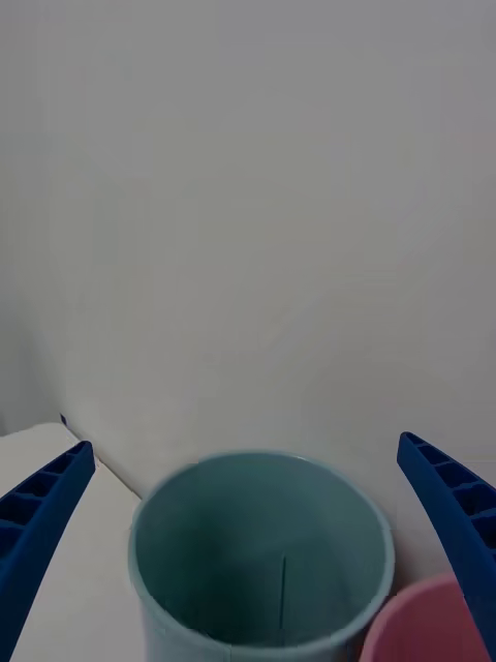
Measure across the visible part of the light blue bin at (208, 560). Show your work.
Physical size ≈ 15.7 cm
Edge pixels: (128, 557), (394, 557)
Size in pixels = 394 - 128 = 266 px
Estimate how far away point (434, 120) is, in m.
0.222
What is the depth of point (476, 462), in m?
0.242
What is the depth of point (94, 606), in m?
0.437
